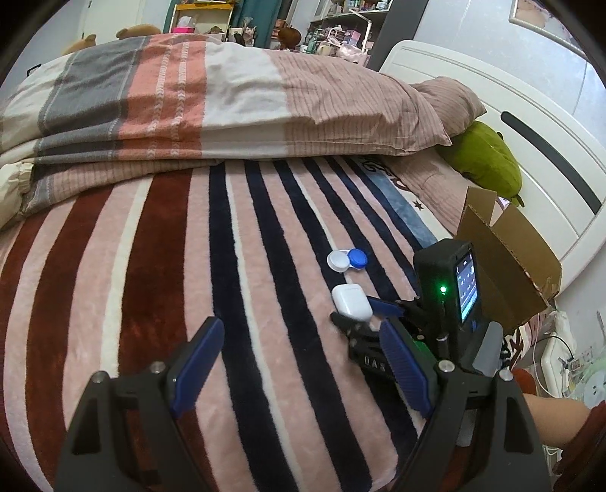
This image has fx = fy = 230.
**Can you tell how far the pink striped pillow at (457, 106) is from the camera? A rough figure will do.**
about 0.45 meters

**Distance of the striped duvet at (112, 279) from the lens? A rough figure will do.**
about 0.20 meters

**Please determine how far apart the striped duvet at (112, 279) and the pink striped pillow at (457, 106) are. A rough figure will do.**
about 0.84 meters

